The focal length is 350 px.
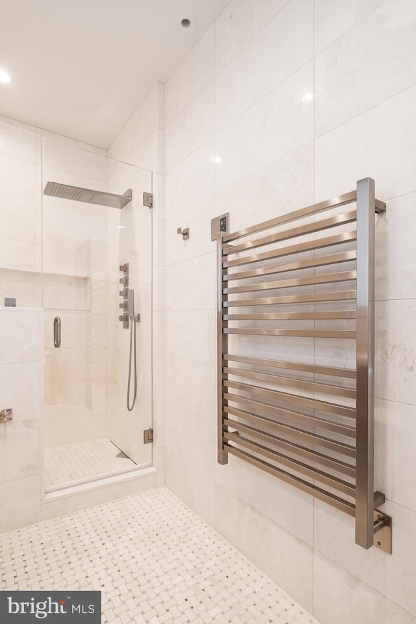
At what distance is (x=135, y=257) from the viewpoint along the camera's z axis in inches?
81.5

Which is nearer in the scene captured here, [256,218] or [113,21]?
[256,218]

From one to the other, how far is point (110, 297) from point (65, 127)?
1.46 metres

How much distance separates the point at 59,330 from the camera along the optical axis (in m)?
1.84

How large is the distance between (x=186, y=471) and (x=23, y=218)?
5.05ft

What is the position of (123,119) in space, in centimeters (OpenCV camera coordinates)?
(-59, -136, 246)

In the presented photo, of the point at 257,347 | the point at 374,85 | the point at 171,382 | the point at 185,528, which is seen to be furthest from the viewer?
the point at 171,382

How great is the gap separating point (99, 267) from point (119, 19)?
121cm

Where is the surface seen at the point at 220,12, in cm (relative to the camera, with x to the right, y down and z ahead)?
(6, -137, 160)

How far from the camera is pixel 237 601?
1.20 meters

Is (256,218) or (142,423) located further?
(142,423)

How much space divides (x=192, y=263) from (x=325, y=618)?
4.85 feet

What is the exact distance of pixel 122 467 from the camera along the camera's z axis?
1.98 m

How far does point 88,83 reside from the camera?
6.98 ft

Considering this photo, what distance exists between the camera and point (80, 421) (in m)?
1.92

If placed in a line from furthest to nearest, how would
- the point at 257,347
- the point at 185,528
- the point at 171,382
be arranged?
the point at 171,382, the point at 185,528, the point at 257,347

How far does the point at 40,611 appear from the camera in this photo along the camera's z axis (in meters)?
1.16

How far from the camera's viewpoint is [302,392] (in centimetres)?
119

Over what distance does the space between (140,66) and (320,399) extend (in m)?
2.03

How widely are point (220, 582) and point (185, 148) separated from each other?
1.97 meters

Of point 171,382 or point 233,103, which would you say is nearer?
point 233,103

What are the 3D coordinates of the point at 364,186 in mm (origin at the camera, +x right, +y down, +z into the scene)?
(395, -317, 879)

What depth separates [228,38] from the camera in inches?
61.2
